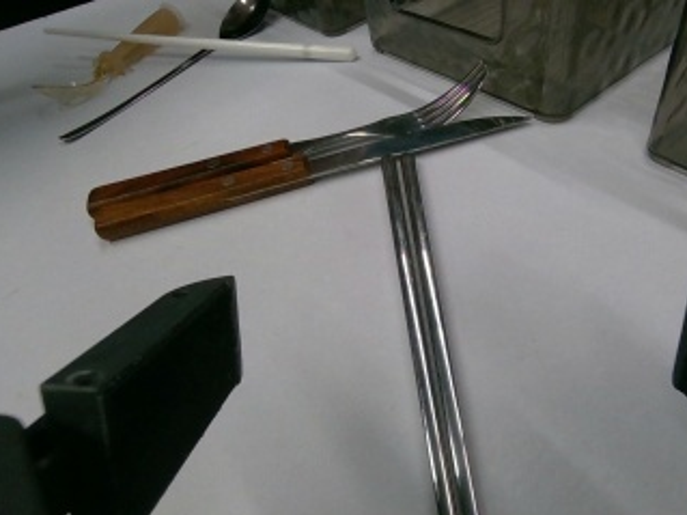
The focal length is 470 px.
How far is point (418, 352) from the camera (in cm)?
15.0
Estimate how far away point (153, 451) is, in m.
0.065
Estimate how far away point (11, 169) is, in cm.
26.8
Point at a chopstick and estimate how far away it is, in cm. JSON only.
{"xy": [455, 492], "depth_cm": 12.1}
